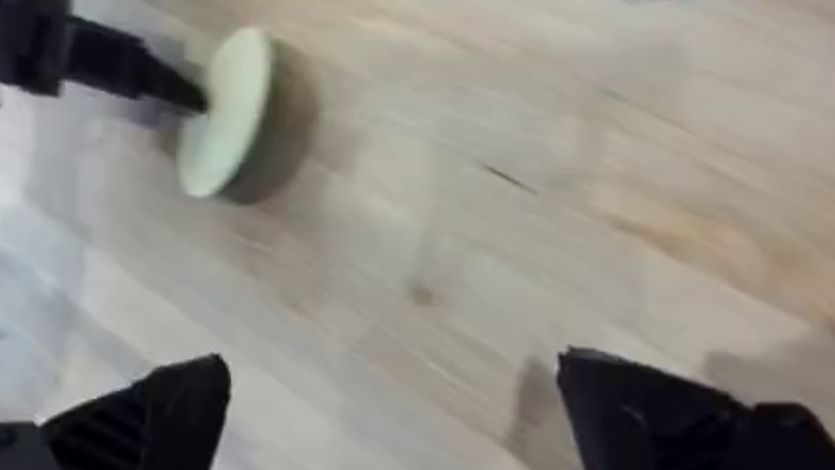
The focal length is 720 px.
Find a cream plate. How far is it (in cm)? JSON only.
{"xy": [224, 107], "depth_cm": 48.9}
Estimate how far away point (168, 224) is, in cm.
52.0
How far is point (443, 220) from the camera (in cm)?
43.2
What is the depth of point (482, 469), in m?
0.414
